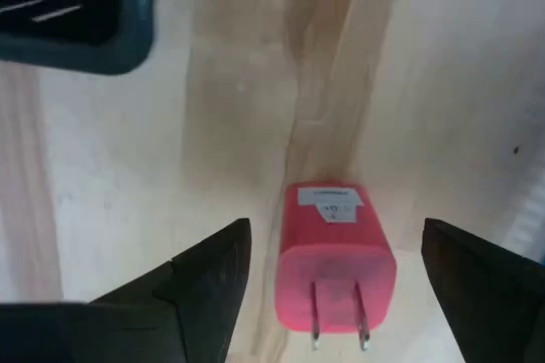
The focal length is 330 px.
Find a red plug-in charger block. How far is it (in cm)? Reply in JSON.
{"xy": [337, 265], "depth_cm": 8.9}
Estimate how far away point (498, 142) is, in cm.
12.1
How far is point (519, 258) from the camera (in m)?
0.08
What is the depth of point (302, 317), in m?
0.09
